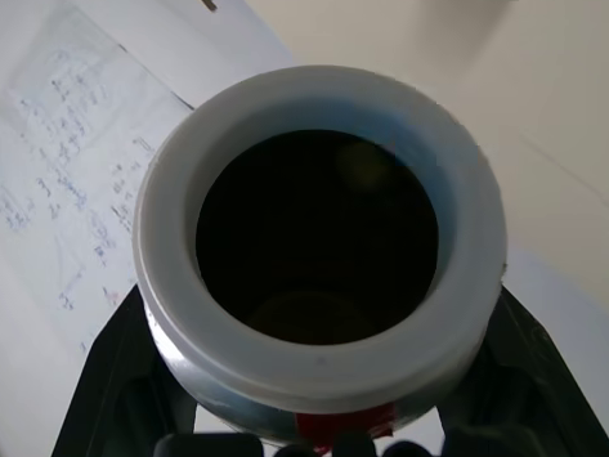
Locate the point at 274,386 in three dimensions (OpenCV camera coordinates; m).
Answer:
(-0.004, 0.020, 0.065)

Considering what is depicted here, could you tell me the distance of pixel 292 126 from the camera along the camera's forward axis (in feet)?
0.29

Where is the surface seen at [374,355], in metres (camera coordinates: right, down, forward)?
(0.009, 0.017, 0.069)

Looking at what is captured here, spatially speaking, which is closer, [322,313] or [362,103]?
[362,103]

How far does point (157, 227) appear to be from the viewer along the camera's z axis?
75 millimetres

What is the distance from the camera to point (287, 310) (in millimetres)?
129

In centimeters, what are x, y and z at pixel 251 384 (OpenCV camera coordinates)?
(-0.7, 2.0, 6.5)

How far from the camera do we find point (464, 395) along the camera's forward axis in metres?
0.09

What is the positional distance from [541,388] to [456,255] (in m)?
0.03

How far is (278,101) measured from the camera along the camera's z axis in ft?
0.28

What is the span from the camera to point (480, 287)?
0.07 m

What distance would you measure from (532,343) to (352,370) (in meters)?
0.04

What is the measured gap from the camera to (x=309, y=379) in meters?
0.07

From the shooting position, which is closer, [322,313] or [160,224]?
[160,224]

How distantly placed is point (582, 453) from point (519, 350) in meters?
0.02

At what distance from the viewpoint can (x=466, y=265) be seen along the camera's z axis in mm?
74

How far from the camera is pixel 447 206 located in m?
0.08

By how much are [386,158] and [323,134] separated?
12mm
